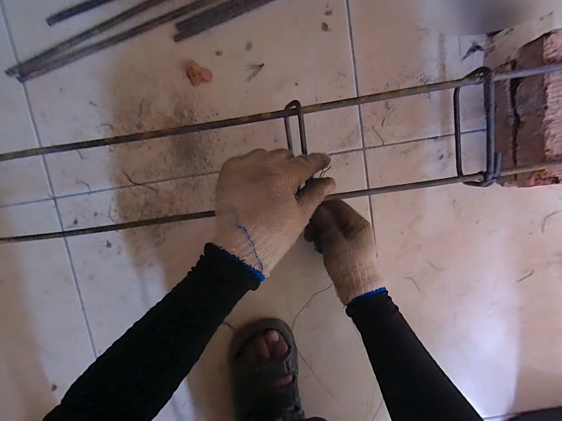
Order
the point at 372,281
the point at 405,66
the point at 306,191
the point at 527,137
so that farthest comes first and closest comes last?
the point at 405,66 > the point at 527,137 > the point at 372,281 > the point at 306,191

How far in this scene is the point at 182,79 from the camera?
40.6 centimetres

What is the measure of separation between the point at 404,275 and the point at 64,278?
1.830ft

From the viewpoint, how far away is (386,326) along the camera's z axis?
319 mm

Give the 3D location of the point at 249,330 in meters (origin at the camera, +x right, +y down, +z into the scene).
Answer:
(-0.051, 0.195, 0.421)

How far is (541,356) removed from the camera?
1.487 feet

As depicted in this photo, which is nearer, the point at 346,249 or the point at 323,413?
the point at 346,249

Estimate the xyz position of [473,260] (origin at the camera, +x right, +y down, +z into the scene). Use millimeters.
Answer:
(322, 83, 434)

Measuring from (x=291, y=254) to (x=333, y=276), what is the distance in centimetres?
11.3

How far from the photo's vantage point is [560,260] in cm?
43.1

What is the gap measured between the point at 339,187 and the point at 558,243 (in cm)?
37.3

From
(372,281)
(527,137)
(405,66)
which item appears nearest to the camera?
(372,281)

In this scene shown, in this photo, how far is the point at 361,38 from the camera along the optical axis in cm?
38.8

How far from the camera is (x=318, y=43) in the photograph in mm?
391

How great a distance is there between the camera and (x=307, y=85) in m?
0.398

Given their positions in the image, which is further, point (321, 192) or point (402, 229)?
point (402, 229)

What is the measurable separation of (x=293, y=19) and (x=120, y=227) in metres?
0.376

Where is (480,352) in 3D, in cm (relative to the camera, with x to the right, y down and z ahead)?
(34.4, 24.5, 44.8)

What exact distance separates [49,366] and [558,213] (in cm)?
89.1

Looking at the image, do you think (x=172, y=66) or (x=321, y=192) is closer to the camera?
(x=321, y=192)

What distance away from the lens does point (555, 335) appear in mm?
451

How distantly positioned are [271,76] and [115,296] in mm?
434

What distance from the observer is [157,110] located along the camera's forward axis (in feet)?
1.324
